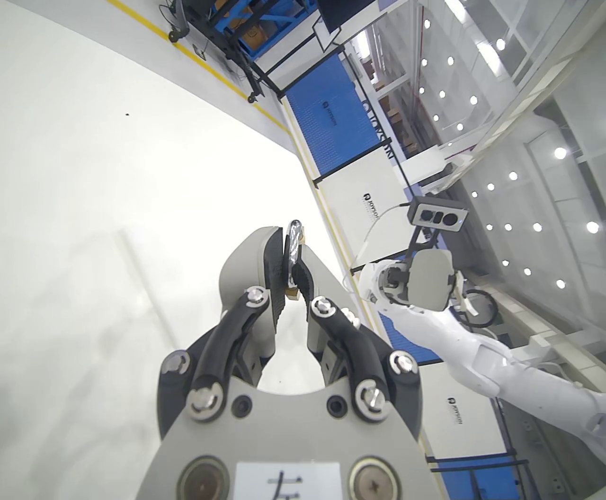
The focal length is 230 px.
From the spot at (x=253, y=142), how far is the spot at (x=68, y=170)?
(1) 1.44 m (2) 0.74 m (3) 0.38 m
3
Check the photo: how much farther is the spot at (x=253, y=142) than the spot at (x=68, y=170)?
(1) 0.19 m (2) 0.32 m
2
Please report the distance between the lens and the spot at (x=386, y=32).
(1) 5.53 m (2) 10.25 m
1
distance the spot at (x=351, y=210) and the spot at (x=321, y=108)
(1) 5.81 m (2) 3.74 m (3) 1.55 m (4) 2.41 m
3
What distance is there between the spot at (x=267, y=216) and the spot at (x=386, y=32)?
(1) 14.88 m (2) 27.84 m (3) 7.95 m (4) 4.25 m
3
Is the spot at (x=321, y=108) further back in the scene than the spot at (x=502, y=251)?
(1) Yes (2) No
2
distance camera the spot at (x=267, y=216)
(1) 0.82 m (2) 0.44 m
2
